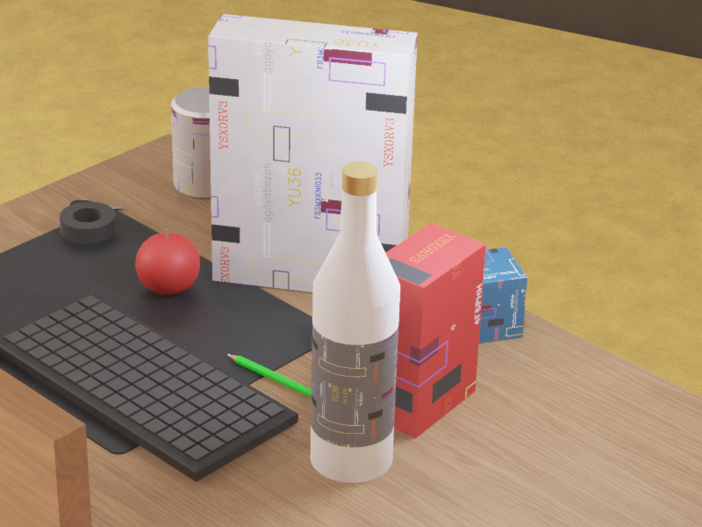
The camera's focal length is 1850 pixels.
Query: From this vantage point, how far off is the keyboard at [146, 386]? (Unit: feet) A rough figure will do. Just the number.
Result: 6
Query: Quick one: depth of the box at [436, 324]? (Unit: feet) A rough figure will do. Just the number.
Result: 6
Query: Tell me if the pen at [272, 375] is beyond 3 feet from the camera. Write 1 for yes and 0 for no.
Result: 1
